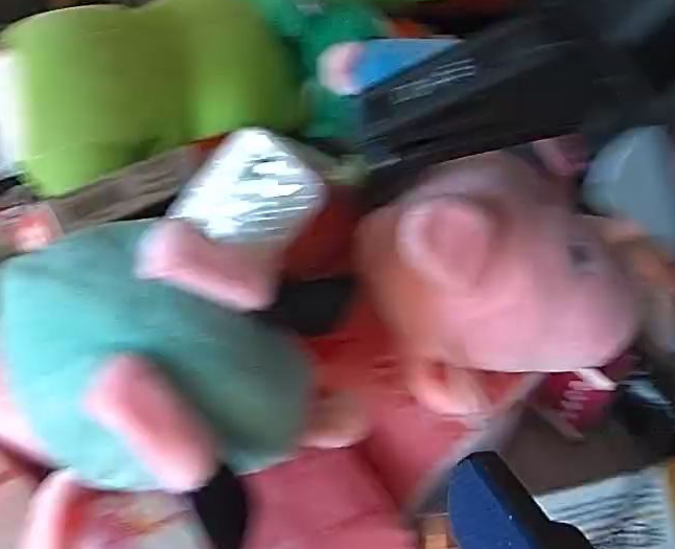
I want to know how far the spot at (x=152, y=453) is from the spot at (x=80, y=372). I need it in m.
Estimated: 0.028m.

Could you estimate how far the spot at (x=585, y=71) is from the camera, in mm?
Roughly 156mm.

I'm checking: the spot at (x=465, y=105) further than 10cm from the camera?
yes

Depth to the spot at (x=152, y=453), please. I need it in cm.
It's 14.8cm away.

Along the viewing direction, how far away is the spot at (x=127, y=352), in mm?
Roughly 155mm from the viewpoint.

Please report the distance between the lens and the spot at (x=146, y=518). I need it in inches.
It's roughly 8.2in from the lens.

